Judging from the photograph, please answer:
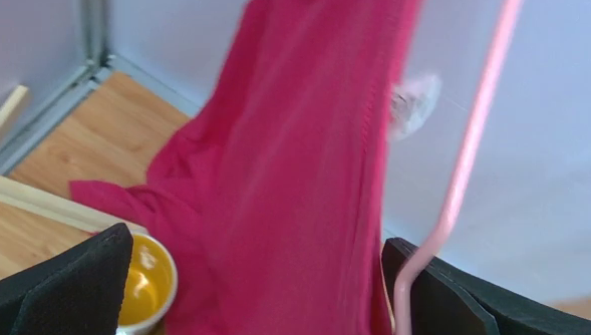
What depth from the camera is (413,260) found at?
0.122m

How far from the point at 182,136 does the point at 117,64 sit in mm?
158

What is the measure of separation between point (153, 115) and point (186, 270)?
0.229 metres

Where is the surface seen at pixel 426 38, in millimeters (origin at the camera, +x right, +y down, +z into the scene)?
(119, -117, 413)

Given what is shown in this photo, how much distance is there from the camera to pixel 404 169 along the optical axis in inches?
21.39

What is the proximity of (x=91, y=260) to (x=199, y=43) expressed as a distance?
1.507 feet

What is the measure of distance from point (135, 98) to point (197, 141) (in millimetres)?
121

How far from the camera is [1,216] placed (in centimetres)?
45.8

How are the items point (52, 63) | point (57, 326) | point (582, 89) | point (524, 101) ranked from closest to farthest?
point (57, 326), point (582, 89), point (524, 101), point (52, 63)

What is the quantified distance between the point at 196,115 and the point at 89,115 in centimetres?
14.3

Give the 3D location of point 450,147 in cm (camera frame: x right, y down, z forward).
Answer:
(16.9, -2.1, 49.4)

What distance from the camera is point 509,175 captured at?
0.486m

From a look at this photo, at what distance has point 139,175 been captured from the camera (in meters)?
0.540

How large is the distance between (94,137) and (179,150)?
110mm

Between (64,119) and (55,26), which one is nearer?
(55,26)

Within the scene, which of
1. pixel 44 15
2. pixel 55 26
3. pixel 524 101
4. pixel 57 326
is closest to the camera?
pixel 57 326

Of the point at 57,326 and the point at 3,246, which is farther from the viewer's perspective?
the point at 3,246

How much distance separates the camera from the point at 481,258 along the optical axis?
605 mm

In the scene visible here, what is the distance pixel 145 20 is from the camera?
540 mm

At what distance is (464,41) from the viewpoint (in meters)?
0.401

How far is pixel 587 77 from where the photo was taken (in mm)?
383

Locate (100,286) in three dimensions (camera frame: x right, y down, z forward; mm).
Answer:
(-55, 33, 115)

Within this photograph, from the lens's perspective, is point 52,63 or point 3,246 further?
point 52,63
